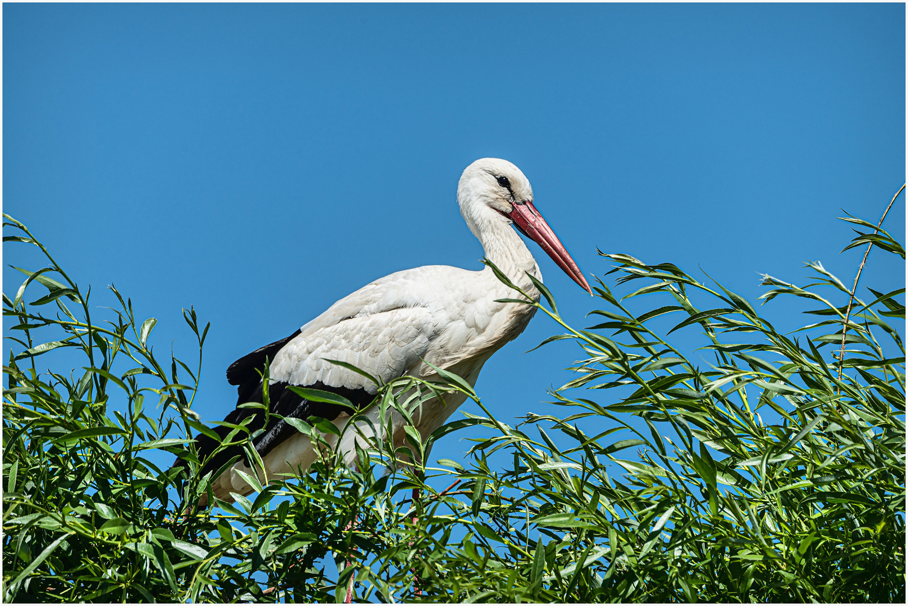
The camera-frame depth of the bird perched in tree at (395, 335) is 143.8 centimeters.
